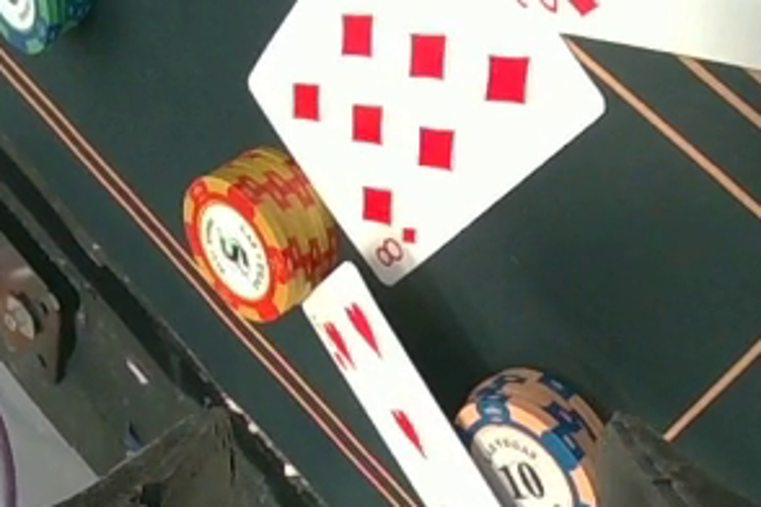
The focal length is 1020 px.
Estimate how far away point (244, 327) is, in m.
0.31
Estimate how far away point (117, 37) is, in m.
0.29
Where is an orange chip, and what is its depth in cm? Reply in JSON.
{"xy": [260, 234], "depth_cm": 24.5}
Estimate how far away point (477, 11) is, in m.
0.19
